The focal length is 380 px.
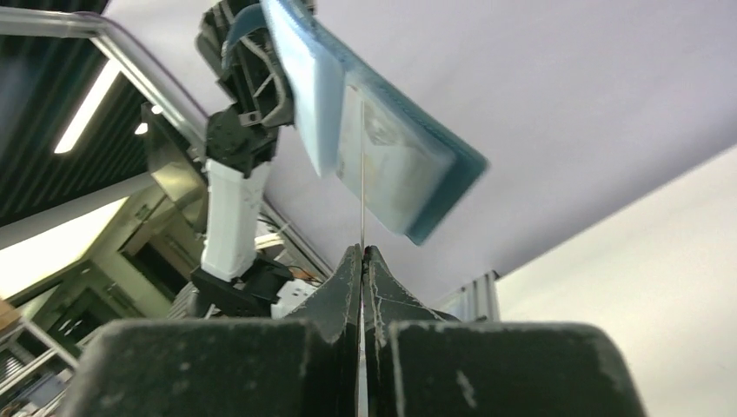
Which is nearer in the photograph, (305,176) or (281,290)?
(281,290)

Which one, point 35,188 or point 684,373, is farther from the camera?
point 35,188

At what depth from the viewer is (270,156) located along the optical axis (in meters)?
0.452

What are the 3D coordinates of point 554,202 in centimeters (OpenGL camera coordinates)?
(35.0, 1.3, -69.6)

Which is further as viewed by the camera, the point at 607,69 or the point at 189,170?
the point at 189,170

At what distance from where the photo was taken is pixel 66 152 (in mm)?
3143

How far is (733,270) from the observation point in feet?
1.355

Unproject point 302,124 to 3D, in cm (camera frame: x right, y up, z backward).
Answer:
(-4.0, 5.3, -23.4)

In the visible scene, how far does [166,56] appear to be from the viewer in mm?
767

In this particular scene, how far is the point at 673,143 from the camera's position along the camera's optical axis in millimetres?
612

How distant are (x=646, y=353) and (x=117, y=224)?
17.434 feet

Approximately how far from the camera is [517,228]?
28.91 inches

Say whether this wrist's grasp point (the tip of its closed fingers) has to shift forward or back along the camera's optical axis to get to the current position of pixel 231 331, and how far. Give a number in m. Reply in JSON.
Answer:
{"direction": "back", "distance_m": 0.115}

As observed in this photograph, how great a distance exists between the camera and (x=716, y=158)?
1.851 feet

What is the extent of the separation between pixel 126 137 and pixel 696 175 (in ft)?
14.149

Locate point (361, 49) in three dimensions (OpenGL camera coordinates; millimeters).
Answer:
(-8, 286, -671)

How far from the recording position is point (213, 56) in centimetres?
38.4

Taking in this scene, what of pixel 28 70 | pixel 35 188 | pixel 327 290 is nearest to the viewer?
pixel 327 290

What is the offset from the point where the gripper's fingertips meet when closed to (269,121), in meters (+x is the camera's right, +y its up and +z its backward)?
(-0.071, 0.083, -0.132)

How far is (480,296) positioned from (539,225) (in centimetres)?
17.9

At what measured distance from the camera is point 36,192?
324.9cm

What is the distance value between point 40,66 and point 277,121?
288.7 cm

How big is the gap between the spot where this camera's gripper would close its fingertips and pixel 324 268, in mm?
719

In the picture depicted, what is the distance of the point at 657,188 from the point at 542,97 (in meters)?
0.255

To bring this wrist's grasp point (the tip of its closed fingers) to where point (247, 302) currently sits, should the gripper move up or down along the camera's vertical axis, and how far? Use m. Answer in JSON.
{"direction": "down", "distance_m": 0.108}

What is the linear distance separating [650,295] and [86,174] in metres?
4.452

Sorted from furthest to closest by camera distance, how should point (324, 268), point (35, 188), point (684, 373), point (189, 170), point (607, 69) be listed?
point (35, 188)
point (324, 268)
point (189, 170)
point (607, 69)
point (684, 373)
